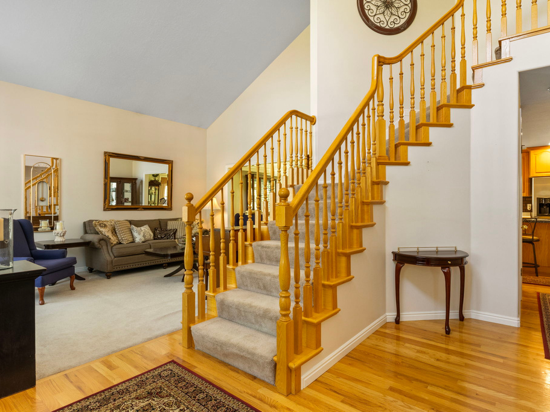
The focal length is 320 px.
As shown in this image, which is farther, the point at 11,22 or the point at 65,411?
the point at 11,22

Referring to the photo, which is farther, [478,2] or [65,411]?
[478,2]

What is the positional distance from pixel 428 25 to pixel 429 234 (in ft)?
10.2

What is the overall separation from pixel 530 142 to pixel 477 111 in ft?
13.4

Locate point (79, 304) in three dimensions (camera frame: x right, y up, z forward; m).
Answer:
(-2.21, -1.12, 3.70)

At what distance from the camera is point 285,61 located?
647 cm

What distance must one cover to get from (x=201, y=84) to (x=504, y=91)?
5.26m

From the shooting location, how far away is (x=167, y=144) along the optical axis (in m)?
6.93

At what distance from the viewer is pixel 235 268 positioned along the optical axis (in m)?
2.81

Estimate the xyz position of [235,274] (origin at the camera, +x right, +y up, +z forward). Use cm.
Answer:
(-34, -60, 281)

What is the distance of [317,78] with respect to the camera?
14.3ft

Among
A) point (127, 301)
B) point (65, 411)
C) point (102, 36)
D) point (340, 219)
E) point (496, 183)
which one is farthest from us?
point (102, 36)

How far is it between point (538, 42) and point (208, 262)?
3679mm

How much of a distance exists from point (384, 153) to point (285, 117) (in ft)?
3.88

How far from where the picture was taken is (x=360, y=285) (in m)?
2.58

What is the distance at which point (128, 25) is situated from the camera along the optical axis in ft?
15.7

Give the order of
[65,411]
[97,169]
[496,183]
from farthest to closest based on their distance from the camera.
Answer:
[97,169] → [496,183] → [65,411]

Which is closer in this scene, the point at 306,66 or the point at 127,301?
the point at 127,301

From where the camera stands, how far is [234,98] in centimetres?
716

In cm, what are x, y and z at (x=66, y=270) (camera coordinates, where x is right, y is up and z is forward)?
(-269, -84, 423)

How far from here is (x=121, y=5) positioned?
14.7 ft

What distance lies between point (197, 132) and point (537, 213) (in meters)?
7.49

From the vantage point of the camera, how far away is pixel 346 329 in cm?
236
